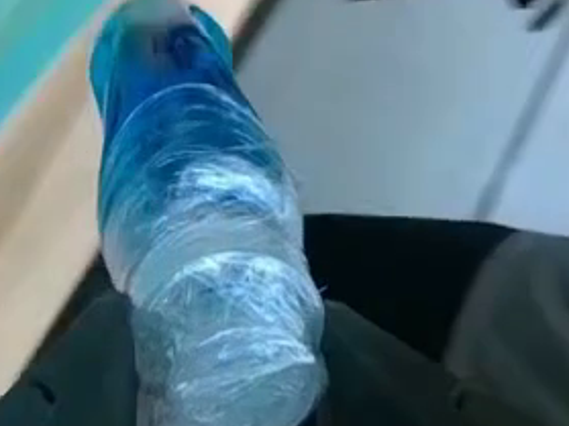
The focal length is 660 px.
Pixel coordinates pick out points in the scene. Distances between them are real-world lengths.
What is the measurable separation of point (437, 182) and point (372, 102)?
16.26 inches

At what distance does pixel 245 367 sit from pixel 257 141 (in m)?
0.054

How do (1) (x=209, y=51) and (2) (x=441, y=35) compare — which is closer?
(1) (x=209, y=51)

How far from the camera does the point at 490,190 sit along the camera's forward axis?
7.869 ft

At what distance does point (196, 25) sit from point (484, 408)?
0.127m

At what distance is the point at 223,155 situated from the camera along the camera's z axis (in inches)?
4.86

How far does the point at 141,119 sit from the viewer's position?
0.137 meters

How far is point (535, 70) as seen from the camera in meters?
2.473

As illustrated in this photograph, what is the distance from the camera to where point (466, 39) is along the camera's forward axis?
216.9 centimetres

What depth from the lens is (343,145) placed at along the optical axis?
1845mm

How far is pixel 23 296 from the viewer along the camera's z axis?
0.408 m

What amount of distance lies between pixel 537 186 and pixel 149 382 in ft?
8.812

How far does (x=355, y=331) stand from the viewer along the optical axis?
95 millimetres

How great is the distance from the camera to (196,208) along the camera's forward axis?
0.111 metres

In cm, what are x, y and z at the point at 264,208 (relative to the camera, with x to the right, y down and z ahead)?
(-0.4, -0.1, 11.5)

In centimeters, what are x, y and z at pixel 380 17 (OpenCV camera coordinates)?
(25.2, -53.5, 187.0)

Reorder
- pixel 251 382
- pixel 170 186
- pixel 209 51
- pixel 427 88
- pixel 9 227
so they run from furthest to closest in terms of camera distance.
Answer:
pixel 427 88 > pixel 9 227 > pixel 209 51 > pixel 170 186 > pixel 251 382

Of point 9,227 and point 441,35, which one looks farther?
point 441,35

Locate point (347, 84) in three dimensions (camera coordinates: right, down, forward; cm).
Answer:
(16.0, -34.4, 182.0)

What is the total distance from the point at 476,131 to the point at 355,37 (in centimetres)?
66.4

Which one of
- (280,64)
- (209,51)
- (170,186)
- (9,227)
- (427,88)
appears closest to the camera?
(170,186)

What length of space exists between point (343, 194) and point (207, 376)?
1.792 metres

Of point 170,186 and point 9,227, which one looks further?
point 9,227
